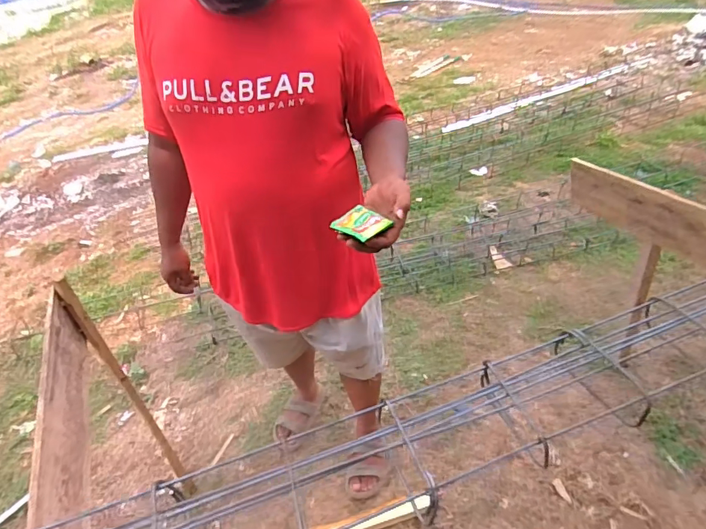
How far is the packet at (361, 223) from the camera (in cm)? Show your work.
Edge pixels: (330, 227), (393, 221)
Physical span: about 10.8 cm
Span in pixels = sqrt((393 - 330)^2 + (227 - 221)^2) = 63 px
Focal length: about 470 px
Depth = focal length * physical span / span in pixels = 470 * 10.8 / 63 = 80.6 cm
